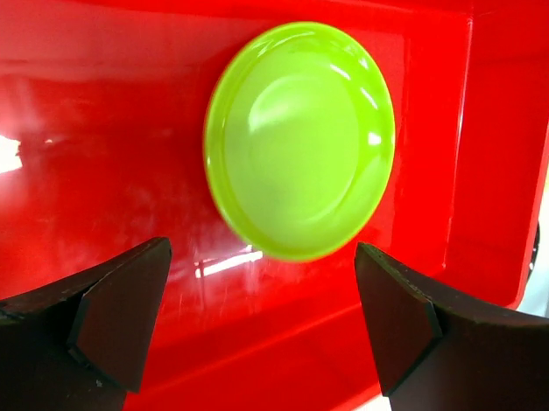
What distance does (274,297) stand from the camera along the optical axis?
266 millimetres

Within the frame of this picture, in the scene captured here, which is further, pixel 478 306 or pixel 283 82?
pixel 283 82

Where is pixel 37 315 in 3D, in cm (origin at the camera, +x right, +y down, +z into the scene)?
(-4.8, 2.2, 6.8)

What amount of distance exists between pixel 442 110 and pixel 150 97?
0.26m

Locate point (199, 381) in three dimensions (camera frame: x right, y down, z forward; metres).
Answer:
(-0.053, 0.125, 0.241)

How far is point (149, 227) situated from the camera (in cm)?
20.5

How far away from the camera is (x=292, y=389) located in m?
0.24

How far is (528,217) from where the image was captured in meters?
0.30

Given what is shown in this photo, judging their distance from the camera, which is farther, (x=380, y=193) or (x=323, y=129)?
(x=380, y=193)

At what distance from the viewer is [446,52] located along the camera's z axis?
0.30 meters

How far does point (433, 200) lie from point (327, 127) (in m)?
0.17

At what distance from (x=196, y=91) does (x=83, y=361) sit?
158 mm

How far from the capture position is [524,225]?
0.31 metres

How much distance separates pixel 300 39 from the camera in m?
0.20

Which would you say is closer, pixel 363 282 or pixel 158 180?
pixel 363 282

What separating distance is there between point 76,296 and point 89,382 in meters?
0.02

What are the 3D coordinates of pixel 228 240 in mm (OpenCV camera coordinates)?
(-31, 24, 234)

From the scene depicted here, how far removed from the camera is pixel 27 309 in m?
0.07

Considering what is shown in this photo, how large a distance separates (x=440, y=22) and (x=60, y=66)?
0.941 feet

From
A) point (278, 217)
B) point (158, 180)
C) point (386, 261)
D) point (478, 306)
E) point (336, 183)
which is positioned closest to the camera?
point (478, 306)

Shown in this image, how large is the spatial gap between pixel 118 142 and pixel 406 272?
0.16 meters

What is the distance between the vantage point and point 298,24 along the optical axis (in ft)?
0.65

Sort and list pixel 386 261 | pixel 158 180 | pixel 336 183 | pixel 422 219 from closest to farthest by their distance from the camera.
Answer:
pixel 386 261 → pixel 158 180 → pixel 336 183 → pixel 422 219
